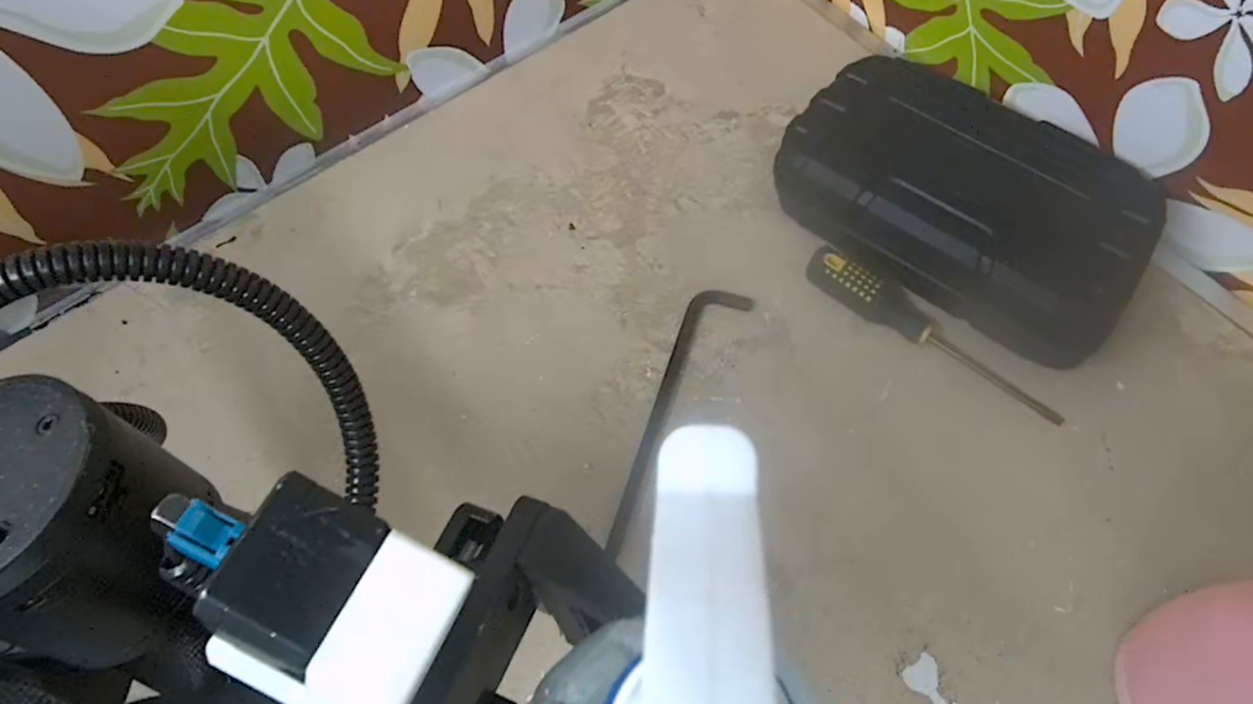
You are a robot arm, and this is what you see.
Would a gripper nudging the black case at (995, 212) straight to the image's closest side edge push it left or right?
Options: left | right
right
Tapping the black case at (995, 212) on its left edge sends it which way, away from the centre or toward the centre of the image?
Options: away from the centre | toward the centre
away from the centre
